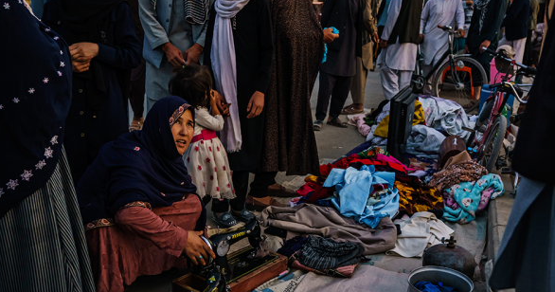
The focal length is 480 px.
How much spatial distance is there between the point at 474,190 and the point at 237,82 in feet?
6.28

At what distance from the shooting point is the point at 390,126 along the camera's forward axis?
4634 mm

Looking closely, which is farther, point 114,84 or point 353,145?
point 353,145

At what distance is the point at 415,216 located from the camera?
11.1ft

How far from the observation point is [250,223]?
261cm

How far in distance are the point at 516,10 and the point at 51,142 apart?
7940 millimetres

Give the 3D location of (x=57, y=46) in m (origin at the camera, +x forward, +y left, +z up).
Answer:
(1.83, 0.81, 0.37)

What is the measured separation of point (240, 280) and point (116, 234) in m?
0.64

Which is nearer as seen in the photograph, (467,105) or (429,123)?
(429,123)

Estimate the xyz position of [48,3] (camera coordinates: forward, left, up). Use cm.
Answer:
(252, 116, 73)

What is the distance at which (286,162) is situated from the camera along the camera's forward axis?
3.51m

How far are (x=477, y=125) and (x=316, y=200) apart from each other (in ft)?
7.47

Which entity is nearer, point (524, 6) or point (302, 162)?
point (302, 162)

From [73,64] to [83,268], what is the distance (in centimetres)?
96

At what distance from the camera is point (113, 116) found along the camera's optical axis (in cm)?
265

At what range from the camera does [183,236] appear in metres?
2.22

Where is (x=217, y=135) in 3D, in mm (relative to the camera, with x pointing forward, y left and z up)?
(3207, 394, 72)

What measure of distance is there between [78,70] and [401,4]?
5.14 meters

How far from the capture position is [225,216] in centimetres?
329

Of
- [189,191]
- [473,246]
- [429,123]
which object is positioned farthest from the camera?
[429,123]

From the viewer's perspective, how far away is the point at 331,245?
288cm

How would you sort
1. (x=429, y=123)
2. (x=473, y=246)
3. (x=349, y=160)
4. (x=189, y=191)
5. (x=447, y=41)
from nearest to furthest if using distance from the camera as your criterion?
1. (x=189, y=191)
2. (x=473, y=246)
3. (x=349, y=160)
4. (x=429, y=123)
5. (x=447, y=41)

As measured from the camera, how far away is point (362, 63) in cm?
651
